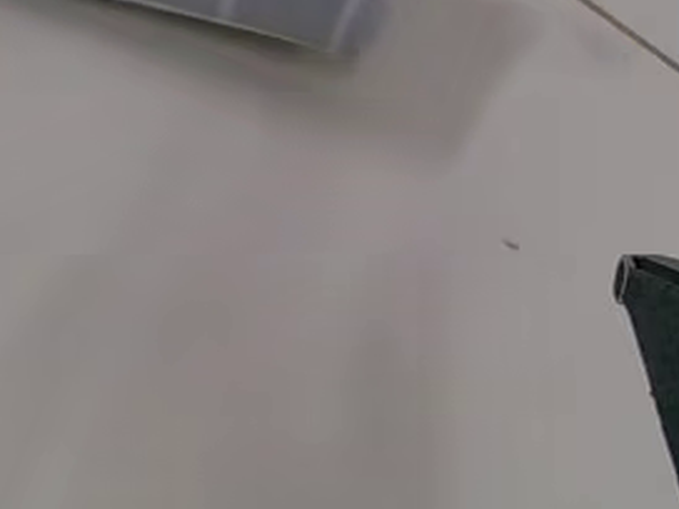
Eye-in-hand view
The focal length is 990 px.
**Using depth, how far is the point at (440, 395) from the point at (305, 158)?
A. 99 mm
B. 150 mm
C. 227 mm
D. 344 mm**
A

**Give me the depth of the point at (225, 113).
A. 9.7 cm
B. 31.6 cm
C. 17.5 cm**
B

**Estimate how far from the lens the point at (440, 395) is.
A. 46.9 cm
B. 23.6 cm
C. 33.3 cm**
B

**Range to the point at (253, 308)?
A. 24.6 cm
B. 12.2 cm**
A

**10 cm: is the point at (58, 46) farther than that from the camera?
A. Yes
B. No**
A

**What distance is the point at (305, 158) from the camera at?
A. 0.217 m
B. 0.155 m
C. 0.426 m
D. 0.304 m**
D

